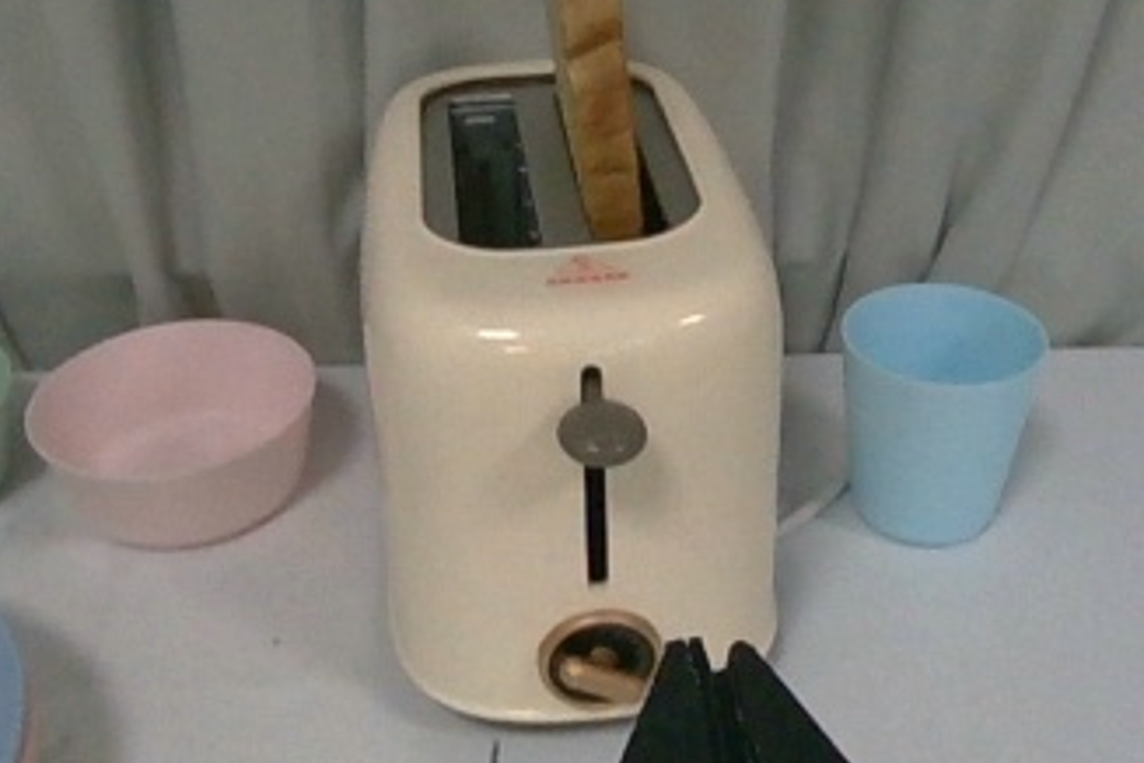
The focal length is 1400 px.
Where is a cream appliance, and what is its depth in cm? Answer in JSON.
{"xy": [575, 390], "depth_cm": 39.0}
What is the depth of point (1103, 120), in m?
0.573
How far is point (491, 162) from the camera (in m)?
0.492
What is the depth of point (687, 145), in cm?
48.5
